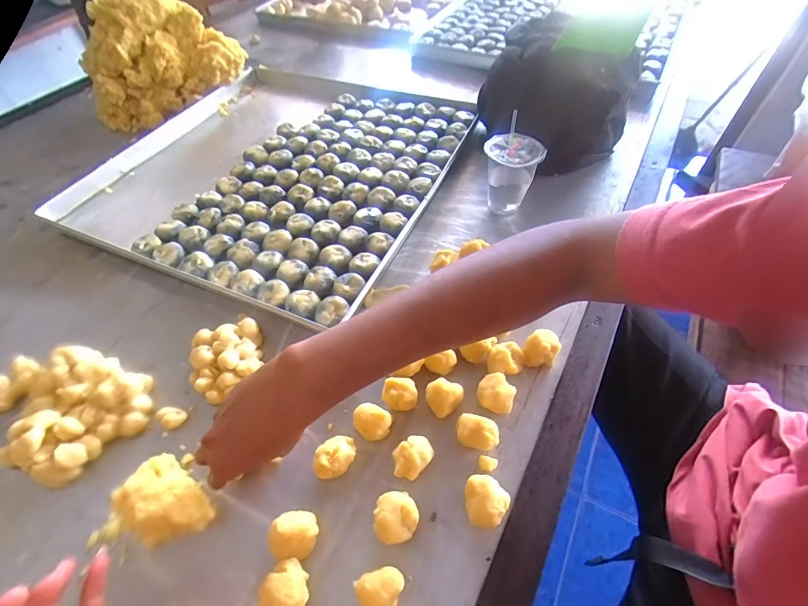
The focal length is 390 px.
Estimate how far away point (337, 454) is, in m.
0.333
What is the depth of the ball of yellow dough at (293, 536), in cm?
31.5
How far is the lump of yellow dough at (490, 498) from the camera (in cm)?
31.9
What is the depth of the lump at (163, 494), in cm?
32.6
